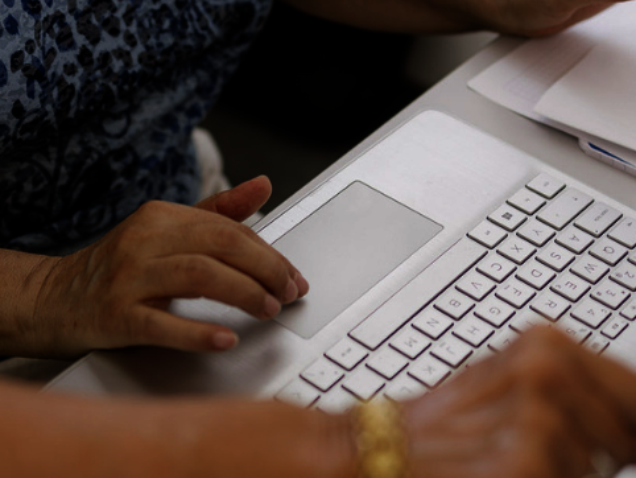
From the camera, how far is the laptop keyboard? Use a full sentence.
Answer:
From the viewpoint of this photo, the laptop keyboard is 700 mm away.
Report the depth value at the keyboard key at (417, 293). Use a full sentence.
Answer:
The distance between the camera and the keyboard key at (417, 293) comes out to 706 mm.
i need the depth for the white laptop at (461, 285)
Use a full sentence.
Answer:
The camera is separated from the white laptop at (461, 285) by 707 mm.
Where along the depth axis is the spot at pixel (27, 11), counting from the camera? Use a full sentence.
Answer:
The spot at pixel (27, 11) has a depth from the camera of 791 mm.
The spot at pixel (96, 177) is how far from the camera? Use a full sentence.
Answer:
Seen from the camera, the spot at pixel (96, 177) lies at a depth of 889 mm.
